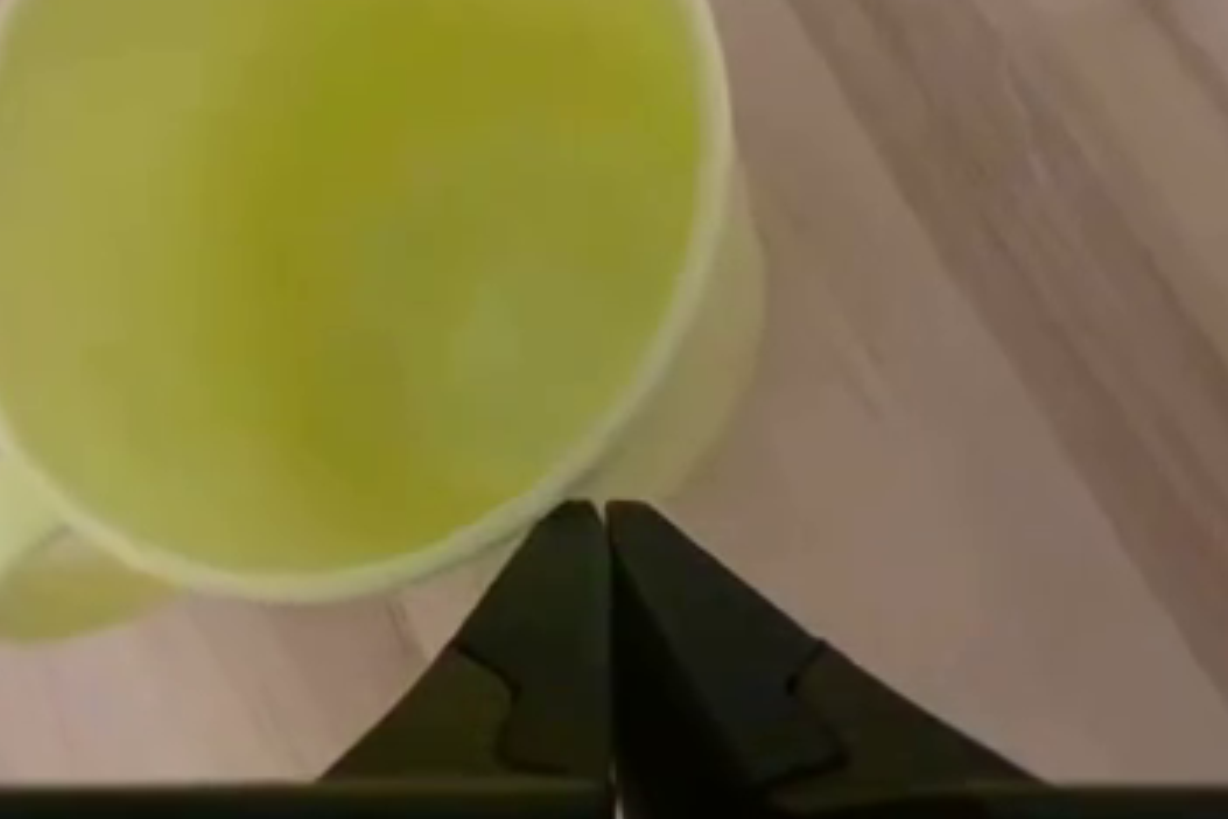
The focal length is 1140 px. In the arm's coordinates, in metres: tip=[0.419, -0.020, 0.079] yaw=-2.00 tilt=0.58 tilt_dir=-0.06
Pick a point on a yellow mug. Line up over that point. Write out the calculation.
Yellow mug: at (351, 250)
Where the gripper would land: (690, 556)
Gap right in the picture ≈ -0.048 m
Gap up in the picture ≈ 0.047 m
Picture right, in the arm's axes = (cos(yaw), sin(yaw)) = (cos(-2.00), sin(-2.00)) = (-0.416, -0.909)
Picture up, in the arm's axes = (-sin(yaw), cos(yaw)) = (0.909, -0.416)
Move = gap right × picture right + gap up × picture up = -0.048 × (-0.416, -0.909) + 0.047 × (0.909, -0.416) = (0.063, 0.024) m
New position = tip + move = (0.419, -0.020) + (0.063, 0.024) = (0.482, 0.004) m
Distance to move = √(0.063² + 0.024²) = 0.067 m
Lined up before moving (within 0.02 m)? 0.067 ≥ 0.02, so no
